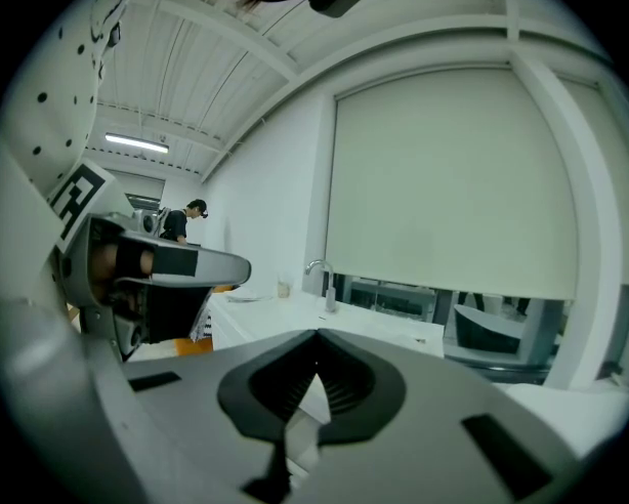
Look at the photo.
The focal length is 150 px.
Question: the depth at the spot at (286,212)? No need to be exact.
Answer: approximately 1117 millimetres

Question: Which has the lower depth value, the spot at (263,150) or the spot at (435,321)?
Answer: the spot at (435,321)

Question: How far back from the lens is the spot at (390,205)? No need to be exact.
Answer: approximately 798 millimetres

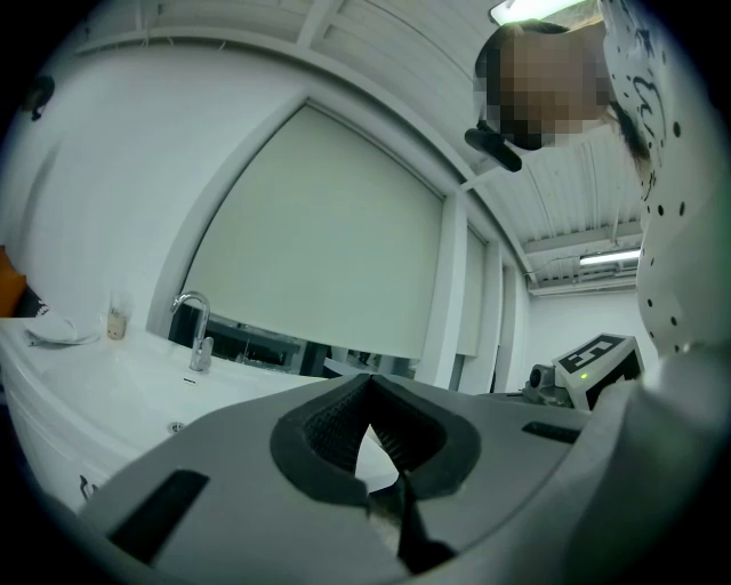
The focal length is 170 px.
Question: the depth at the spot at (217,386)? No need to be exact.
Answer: approximately 401 millimetres

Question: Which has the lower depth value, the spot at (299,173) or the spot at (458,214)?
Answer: the spot at (299,173)

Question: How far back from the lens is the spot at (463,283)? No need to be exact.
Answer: approximately 1300 millimetres

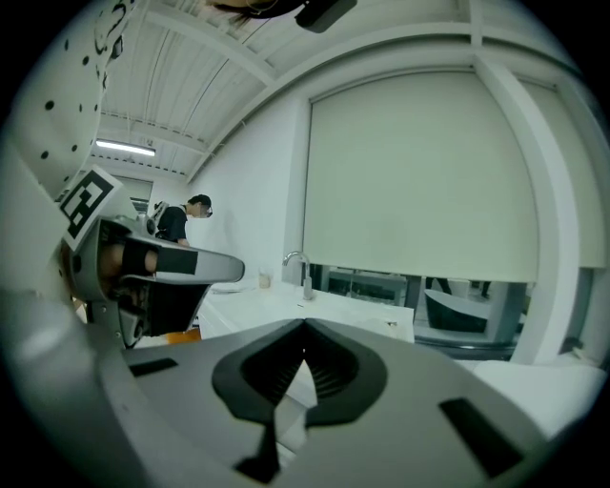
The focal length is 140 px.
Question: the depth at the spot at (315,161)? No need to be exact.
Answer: approximately 1033 millimetres

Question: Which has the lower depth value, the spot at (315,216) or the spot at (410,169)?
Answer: the spot at (410,169)

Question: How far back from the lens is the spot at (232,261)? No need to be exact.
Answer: approximately 120 millimetres

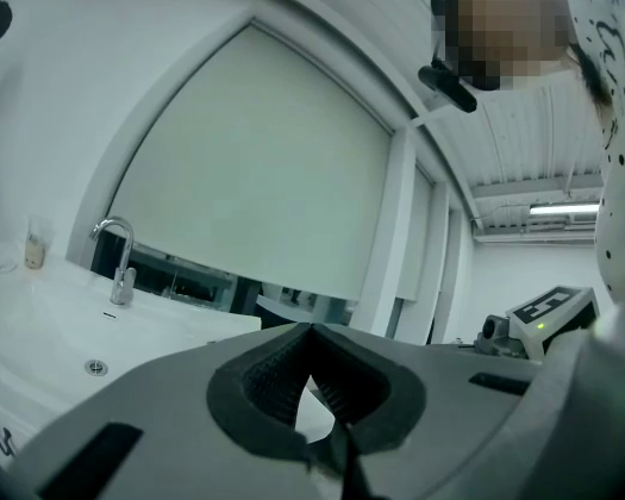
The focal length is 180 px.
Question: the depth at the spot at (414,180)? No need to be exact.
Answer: approximately 1748 millimetres

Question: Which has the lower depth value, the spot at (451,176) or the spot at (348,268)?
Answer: the spot at (348,268)

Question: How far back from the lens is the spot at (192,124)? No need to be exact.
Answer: approximately 627 millimetres

